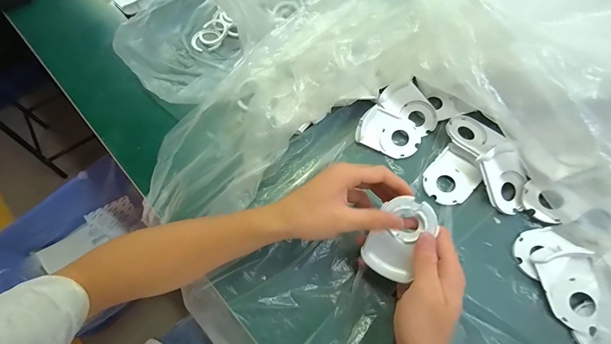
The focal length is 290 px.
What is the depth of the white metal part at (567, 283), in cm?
30.1
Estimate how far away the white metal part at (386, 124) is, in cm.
38.7
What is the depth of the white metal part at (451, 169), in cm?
36.1
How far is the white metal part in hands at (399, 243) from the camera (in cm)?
29.1
